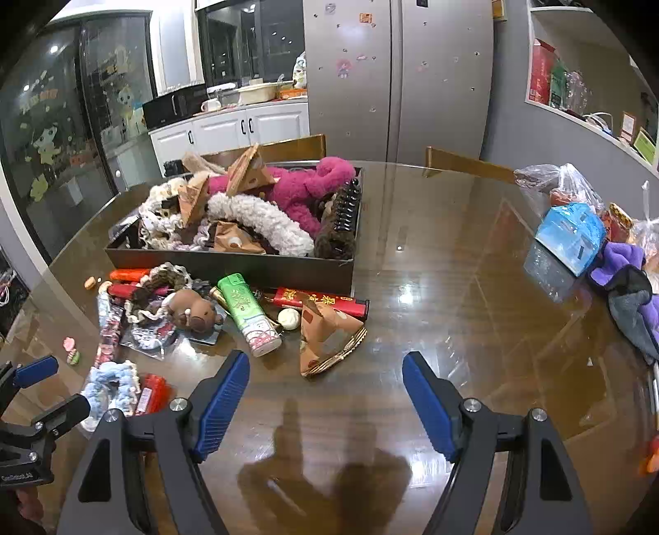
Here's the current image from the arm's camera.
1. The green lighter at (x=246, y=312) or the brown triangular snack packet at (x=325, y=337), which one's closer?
the brown triangular snack packet
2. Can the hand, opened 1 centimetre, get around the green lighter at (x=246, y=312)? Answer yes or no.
no
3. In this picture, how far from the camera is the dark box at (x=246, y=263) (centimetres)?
about 20.8 centimetres
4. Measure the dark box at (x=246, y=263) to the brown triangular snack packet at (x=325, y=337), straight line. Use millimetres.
about 99 millimetres
